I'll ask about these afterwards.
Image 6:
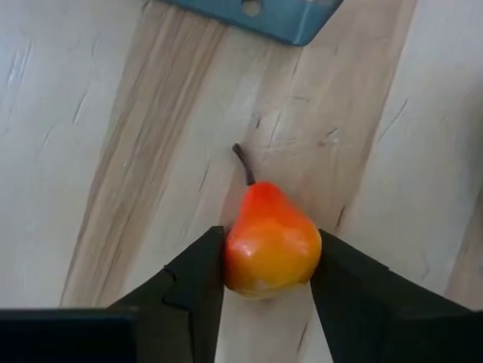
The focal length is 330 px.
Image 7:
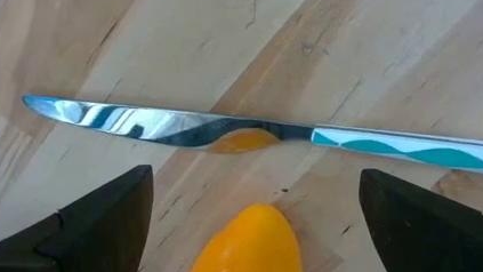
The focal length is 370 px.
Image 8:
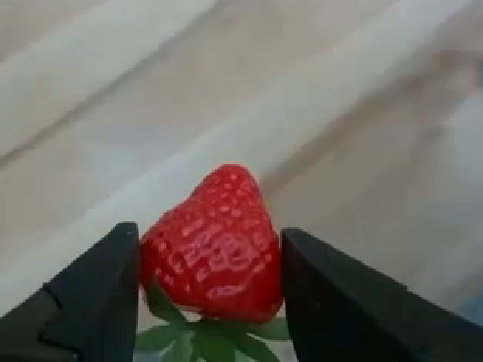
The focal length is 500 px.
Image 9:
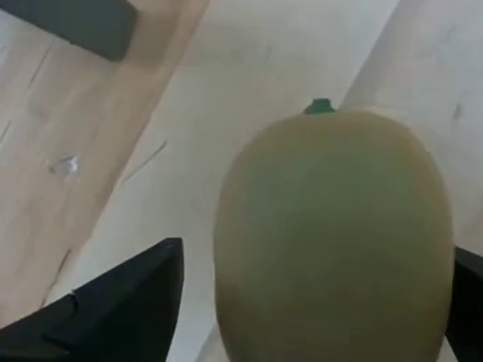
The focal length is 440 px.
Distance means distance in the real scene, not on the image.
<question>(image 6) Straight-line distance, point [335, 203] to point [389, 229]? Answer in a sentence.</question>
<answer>In the real scene, point [335, 203] and point [389, 229] are separated by 1 in, point to point.</answer>
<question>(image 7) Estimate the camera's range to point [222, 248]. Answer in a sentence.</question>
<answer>The z-distance from the camera to point [222, 248] is 5 in.</answer>
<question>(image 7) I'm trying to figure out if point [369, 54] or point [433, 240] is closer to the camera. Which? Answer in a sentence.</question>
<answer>Of the two, point [369, 54] and point [433, 240], the one nearest the camera is point [433, 240].</answer>
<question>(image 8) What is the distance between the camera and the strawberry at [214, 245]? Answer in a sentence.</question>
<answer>The strawberry at [214, 245] is at a depth of 4 in.</answer>
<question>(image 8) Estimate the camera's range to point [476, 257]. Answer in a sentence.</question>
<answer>The distance from the camera to point [476, 257] is 16 in.</answer>
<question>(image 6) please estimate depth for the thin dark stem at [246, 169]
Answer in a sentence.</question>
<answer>The camera sees the thin dark stem at [246, 169] at a depth of 4 in.</answer>
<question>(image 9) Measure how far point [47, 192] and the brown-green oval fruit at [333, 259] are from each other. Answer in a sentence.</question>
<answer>The estimated distance from the brown-green oval fruit at [333, 259] to point [47, 192] is 3 in.</answer>
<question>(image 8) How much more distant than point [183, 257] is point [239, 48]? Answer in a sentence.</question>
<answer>From the viewpoint, point [239, 48] is farther than point [183, 257] by approximately 7 in.</answer>
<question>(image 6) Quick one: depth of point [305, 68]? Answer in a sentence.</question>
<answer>The depth of point [305, 68] is 4 in.</answer>
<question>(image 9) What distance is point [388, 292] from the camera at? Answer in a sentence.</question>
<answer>Point [388, 292] appears at a camera distance of 3 in.</answer>
